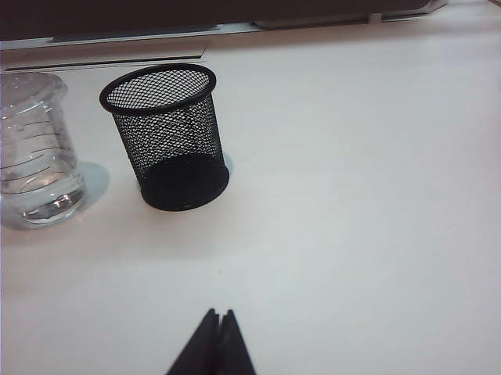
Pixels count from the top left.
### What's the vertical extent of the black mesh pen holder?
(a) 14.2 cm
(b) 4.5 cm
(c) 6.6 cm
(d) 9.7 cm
d

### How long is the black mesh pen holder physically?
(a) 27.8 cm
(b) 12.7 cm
b

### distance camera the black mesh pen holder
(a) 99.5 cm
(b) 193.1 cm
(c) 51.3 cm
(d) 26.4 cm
d

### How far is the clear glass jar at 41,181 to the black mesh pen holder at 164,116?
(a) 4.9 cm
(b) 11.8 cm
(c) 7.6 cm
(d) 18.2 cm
b

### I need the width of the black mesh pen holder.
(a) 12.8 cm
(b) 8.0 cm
b

